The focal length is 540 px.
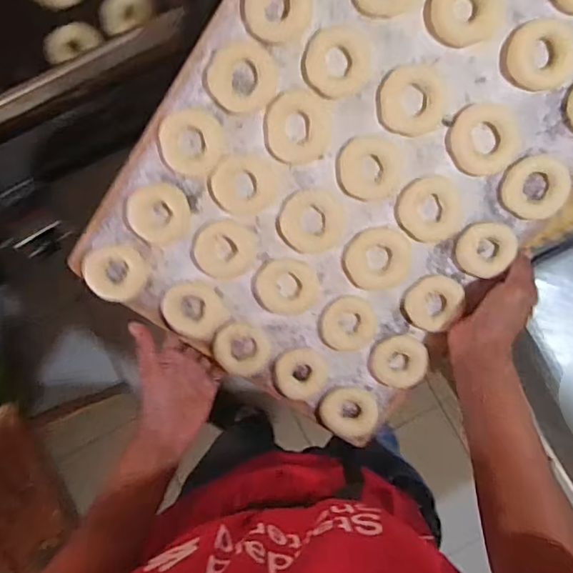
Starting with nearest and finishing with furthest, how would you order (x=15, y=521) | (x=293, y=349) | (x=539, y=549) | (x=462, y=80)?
(x=539, y=549) < (x=462, y=80) < (x=293, y=349) < (x=15, y=521)

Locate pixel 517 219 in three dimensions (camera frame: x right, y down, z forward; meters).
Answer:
(0.255, -0.074, 0.591)

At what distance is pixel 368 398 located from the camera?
2.143ft

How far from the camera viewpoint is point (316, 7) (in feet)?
1.770

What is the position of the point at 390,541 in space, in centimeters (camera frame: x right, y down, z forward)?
(7.5, 18.3, 38.5)

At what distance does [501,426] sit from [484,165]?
0.271m

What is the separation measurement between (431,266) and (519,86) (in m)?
0.205

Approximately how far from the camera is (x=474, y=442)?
0.552m

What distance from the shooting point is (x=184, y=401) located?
62.0cm

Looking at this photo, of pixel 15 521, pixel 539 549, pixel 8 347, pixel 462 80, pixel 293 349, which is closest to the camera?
pixel 539 549

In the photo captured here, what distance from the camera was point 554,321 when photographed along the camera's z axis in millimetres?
826

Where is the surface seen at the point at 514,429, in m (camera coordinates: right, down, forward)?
(0.227, 0.142, 0.533)

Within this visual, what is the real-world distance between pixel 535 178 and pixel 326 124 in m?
0.234

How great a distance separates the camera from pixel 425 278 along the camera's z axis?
61.1 centimetres

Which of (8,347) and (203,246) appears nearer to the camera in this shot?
(203,246)

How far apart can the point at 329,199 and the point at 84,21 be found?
0.599 metres

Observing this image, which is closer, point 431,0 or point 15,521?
point 431,0

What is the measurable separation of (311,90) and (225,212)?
0.519ft

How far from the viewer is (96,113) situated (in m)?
1.117

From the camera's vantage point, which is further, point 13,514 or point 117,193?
point 13,514

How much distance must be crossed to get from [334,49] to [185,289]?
30.4 cm

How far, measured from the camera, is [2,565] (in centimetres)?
95.7

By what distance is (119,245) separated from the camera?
24.01 inches
